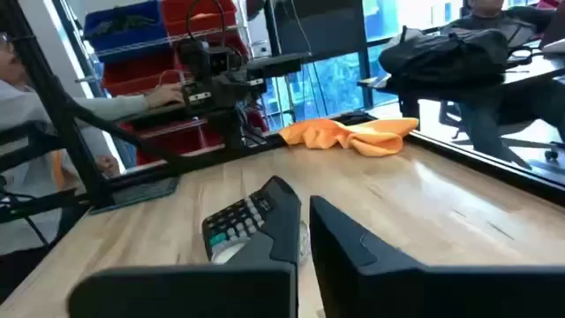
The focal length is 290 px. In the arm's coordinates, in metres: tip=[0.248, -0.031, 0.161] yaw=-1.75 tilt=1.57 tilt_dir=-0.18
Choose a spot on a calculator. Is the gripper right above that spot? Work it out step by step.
Calculator: at (235, 220)
Spot straight below the gripper: below the image
Gap right in the image ≈ -0.113 m
Gap up in the image ≈ 0.265 m
Image right, in the arm's axes = (cos(yaw), sin(yaw)) = (cos(-1.75), sin(-1.75)) = (-0.178, -0.984)
Image up, in the arm's axes = (-sin(yaw), cos(yaw)) = (0.984, -0.178)
Move = gap right · image right + gap up · image up = -0.113 · (-0.178, -0.984) + 0.265 · (0.984, -0.178) = (0.281, 0.064) m
Target = tip + move = (0.248, -0.031) + (0.281, 0.064) = (0.529, 0.033) m
Distance to move = √(0.281² + 0.064²) = 0.288 m
Lined up (within 0.02 m)? 0.288 ≥ 0.02, so no
